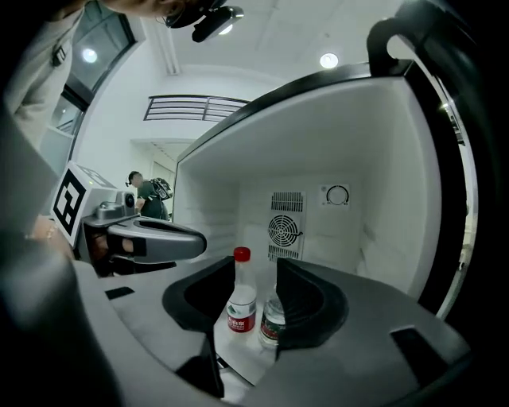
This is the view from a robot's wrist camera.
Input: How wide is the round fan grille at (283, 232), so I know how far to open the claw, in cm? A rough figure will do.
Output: I'd put it at 8 cm.
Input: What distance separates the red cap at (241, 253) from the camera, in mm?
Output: It's 201 mm away.
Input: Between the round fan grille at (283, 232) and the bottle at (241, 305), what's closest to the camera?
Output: Pretty sure it's the bottle.
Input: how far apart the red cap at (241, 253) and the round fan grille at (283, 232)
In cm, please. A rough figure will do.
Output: approx 12 cm
